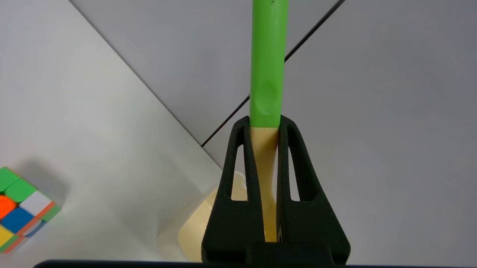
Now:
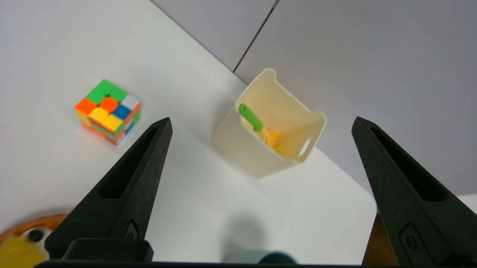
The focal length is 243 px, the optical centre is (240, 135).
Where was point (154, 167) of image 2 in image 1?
on the gripper
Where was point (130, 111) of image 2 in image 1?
[33, 216]
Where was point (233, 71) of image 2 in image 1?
[202, 145]
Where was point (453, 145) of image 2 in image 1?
out of view
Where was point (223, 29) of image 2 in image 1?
[192, 101]
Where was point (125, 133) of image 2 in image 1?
[27, 237]
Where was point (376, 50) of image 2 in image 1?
[371, 169]
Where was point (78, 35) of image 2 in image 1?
[2, 89]
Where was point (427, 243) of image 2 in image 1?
on the gripper
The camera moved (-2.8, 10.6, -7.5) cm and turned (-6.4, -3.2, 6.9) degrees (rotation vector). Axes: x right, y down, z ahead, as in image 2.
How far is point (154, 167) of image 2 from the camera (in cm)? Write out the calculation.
Same point in image 1: it moves with the camera, so can't triangulate
Depth: about 9.7 cm
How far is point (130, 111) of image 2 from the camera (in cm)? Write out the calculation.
Same point in image 1: (33, 216)
Lens distortion: small
Without the rotation = (33, 216) rotated by (6.4, 3.2, -6.9) degrees = (70, 206)
Disparity in y = 206 - 111 = 95 px
Pixels from centre = 206 - 135 = 71 px
Depth = (focal length * move down - pixels from centre * move ahead) / disparity = (243 * 10.6 - 71 * (-7.5)) / 95 = (2575.8 - (-532.5)) / 95 = 3108.3 / 95 = 32.7 cm
